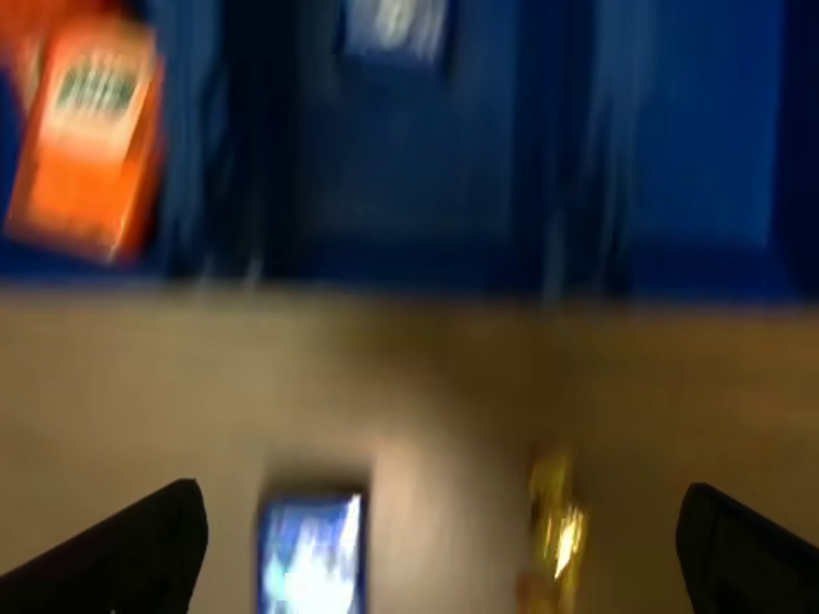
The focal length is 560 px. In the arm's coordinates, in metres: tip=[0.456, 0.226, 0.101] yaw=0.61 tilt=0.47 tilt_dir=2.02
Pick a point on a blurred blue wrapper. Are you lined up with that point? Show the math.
Blurred blue wrapper: pixel (398, 26)
Where the gripper would land: (424, 381)
Offset right in the picture: about -0.014 m
Offset up in the picture: about 0.128 m
Picture right, in the arm's axes = (cos(yaw), sin(yaw)) = (cos(0.61), sin(0.61)) = (0.820, 0.573)
Picture up, in the arm's axes = (-sin(yaw), cos(yaw)) = (-0.573, 0.820)
Move = offset right * picture right + offset up * picture up = -0.014 * (0.820, 0.573) + 0.128 * (-0.573, 0.820) = (-0.085, 0.097) m
New position = tip + move = (0.456, 0.226) + (-0.085, 0.097) = (0.371, 0.323) m
Length of the move = sqrt((-0.085)^2 + 0.097^2) = 0.129 m
Lined up (within 0.02 m)? 0.129 >= 0.02, so no
